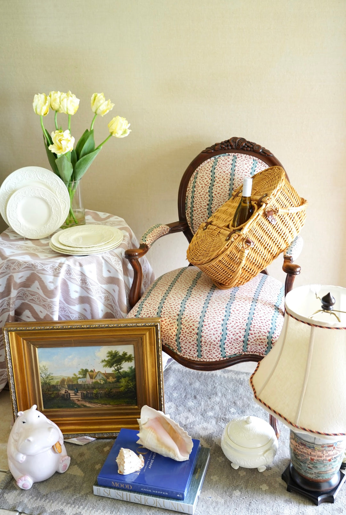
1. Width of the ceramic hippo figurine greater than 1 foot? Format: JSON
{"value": false}
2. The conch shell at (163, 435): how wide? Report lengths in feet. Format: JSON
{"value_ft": 0.4}
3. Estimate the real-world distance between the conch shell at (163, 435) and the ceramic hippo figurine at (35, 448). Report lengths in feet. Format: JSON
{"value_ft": 1.3}
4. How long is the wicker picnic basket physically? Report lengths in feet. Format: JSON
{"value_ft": 1.4}
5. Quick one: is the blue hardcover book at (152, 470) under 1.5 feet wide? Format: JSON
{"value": true}
